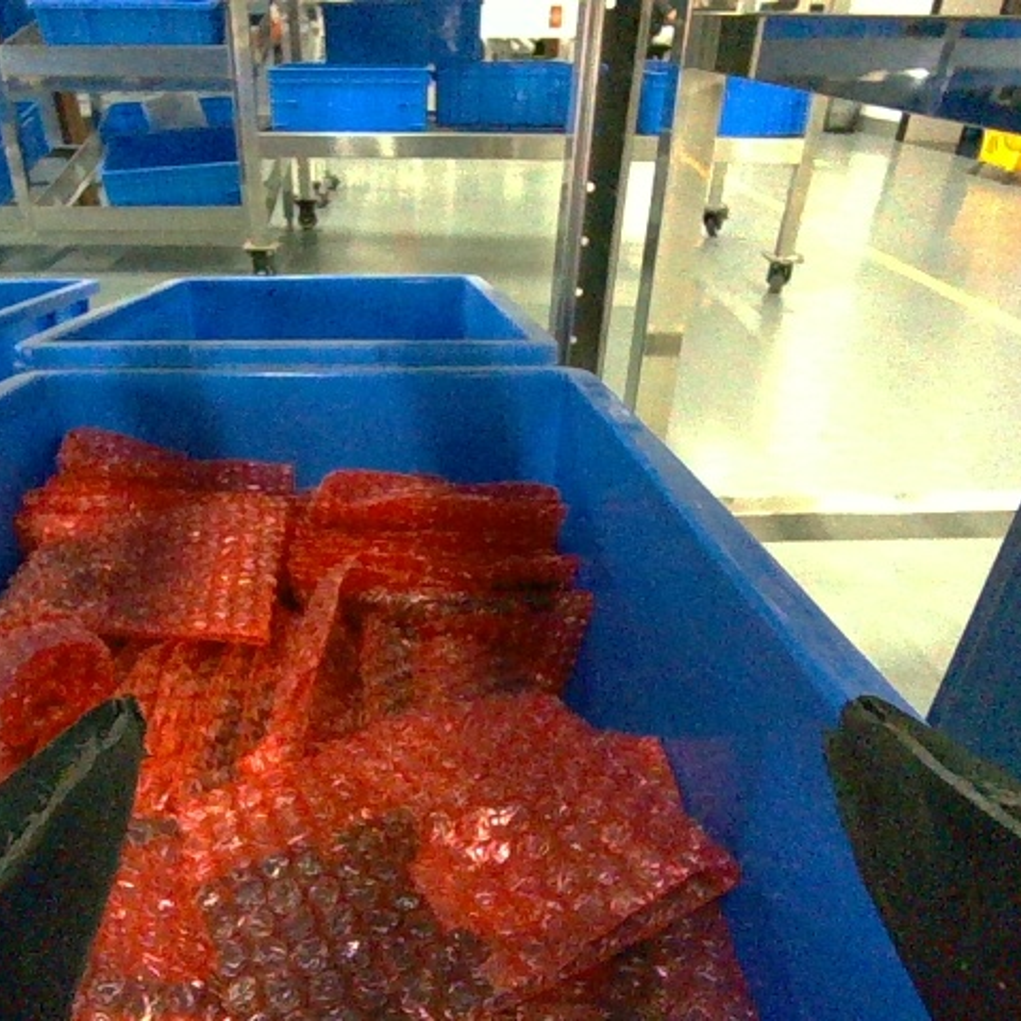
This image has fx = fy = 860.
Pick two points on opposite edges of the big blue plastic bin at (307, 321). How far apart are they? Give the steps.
Physical size ≈ 34.7 cm
Opposite edges: (71, 323), (530, 320)
Size in pixels = √((530 − 71)² + (323 − 320)²) = 459 px
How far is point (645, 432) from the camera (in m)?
0.400
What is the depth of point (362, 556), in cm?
41.9
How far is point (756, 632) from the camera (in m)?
0.240
